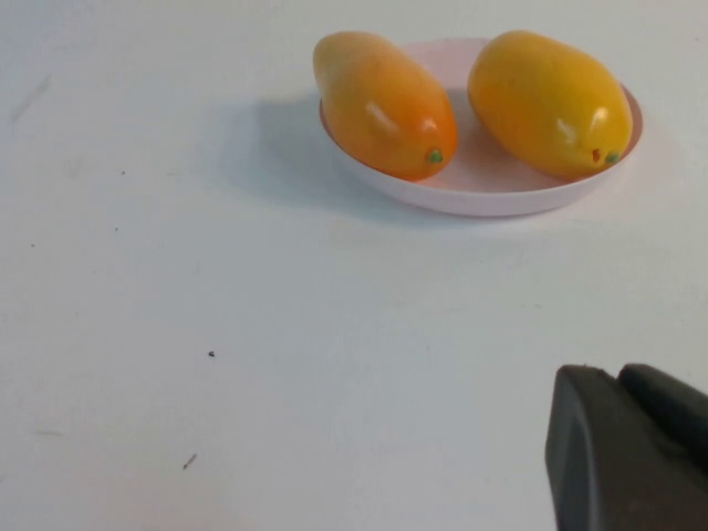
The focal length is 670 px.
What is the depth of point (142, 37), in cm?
52.7
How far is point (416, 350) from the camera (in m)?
0.28
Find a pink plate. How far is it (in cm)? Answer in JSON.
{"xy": [485, 181], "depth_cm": 36.9}
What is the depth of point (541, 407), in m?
0.26
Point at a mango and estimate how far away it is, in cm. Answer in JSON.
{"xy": [551, 104], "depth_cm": 33.8}
